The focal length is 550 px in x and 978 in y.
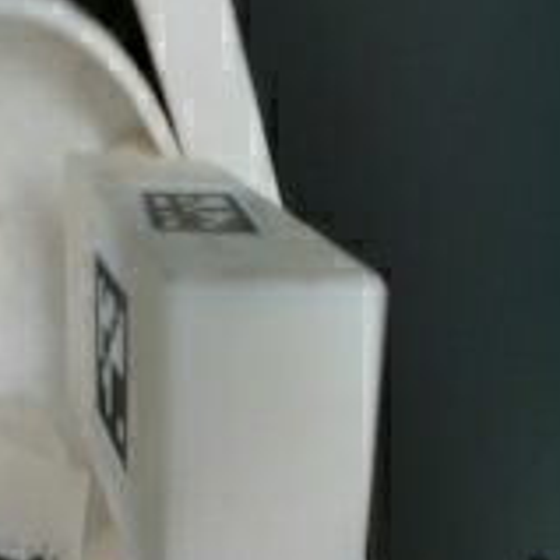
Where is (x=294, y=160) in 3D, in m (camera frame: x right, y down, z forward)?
(0.005, -0.022, 0.183)

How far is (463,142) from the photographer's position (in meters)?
0.20

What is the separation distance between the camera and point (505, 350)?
8.45 inches

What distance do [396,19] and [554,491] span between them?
0.425 feet

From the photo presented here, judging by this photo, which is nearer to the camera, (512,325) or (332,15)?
(332,15)

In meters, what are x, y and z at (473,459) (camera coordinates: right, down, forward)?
(0.075, 0.039, 0.218)

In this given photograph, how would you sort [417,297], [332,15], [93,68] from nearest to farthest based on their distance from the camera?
[93,68] → [332,15] → [417,297]

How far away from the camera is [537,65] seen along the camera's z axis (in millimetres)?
200

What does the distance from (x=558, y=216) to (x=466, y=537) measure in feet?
0.25

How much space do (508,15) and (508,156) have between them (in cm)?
2.7

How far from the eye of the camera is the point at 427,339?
0.20 metres

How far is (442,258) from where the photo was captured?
202 mm

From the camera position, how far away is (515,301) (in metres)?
0.21

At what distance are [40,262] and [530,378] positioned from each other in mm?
179

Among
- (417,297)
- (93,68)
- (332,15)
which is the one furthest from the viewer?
(417,297)

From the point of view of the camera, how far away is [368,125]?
0.19 metres

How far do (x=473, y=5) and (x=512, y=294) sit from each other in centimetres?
6.2

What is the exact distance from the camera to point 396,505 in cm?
21.3

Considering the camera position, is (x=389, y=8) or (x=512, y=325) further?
(x=512, y=325)

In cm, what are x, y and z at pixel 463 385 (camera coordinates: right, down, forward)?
(6.9, 2.2, 21.2)

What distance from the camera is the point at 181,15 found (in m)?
0.14

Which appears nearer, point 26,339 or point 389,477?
point 26,339

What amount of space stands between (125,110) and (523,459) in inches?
6.64
